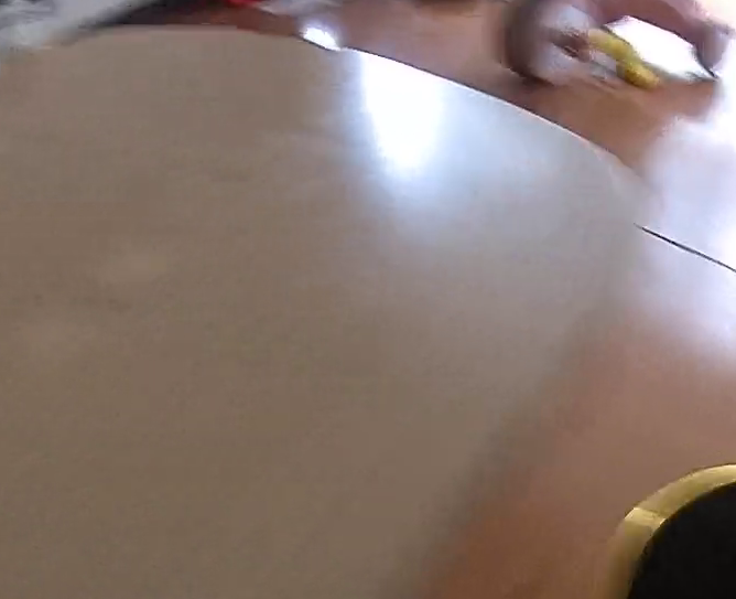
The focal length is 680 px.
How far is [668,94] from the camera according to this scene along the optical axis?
1.377 metres

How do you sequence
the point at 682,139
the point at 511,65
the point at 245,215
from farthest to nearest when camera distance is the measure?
the point at 511,65
the point at 682,139
the point at 245,215

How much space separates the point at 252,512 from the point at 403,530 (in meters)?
0.037

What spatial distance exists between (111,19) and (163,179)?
188.8 cm

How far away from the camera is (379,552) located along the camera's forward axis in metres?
0.144

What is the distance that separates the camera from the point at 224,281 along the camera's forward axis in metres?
0.221

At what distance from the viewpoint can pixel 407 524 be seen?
149mm

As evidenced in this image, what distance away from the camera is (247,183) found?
0.268 m

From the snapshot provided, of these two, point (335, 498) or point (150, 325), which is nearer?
point (335, 498)

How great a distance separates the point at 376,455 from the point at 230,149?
0.584ft

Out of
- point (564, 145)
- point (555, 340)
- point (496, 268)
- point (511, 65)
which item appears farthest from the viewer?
point (511, 65)

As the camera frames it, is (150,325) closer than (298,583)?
No

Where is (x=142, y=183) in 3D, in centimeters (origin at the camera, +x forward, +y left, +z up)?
(27.8, 9.6, 5.3)

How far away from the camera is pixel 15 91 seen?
0.411 m

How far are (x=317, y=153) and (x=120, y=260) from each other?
3.67 inches

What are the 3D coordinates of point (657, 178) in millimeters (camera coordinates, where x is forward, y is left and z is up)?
(1088, -486, 229)

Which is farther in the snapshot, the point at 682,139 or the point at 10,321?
the point at 682,139

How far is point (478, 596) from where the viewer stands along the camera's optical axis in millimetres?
563

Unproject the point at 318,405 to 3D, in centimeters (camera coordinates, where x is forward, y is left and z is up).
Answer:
(17.7, 1.3, -2.8)

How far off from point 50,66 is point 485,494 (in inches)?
17.53

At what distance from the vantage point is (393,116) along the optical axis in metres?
0.306

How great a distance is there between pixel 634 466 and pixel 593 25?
1.087 metres

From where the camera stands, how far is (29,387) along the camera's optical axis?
19.3cm
